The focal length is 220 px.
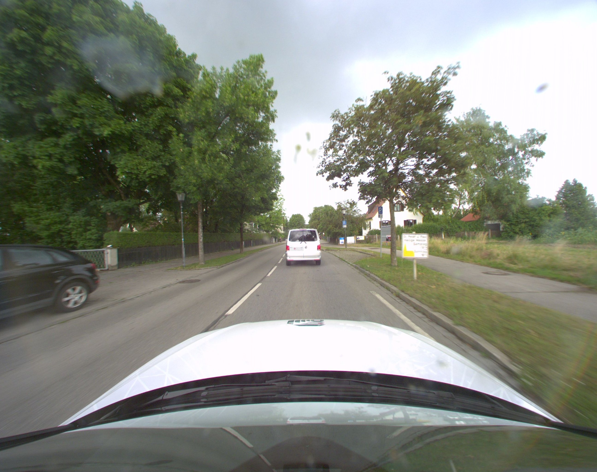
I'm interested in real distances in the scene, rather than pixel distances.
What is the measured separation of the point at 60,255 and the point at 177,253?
12.7 metres

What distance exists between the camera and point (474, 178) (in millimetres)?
28019

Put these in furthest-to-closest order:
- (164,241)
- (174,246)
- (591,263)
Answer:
(174,246) > (164,241) > (591,263)

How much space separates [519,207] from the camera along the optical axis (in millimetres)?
24806

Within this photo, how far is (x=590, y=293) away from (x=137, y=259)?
61.3ft

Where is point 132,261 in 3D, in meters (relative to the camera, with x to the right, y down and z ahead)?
(-9.89, 1.54, 12.96)

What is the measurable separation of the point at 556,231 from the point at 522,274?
91.8ft

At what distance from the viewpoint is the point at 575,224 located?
27042 millimetres

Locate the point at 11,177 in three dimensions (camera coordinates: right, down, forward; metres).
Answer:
(-16.70, -3.26, 12.82)

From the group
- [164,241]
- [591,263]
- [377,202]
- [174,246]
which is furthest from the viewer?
[174,246]

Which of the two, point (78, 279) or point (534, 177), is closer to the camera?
point (78, 279)

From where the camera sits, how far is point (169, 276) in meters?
9.93

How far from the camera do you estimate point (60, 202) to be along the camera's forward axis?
1303cm

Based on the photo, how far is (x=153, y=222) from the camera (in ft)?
63.4

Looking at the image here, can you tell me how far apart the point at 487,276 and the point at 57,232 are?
1973cm

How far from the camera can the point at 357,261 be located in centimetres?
1202

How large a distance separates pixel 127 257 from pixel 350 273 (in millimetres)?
12484

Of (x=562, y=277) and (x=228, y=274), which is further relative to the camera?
(x=228, y=274)

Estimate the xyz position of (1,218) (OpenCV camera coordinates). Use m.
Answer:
(-15.78, -0.81, 11.70)

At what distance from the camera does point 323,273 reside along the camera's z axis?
365 inches

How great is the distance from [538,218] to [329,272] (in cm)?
3088

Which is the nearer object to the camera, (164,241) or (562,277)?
(562,277)

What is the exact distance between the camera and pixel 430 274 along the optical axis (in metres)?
7.82
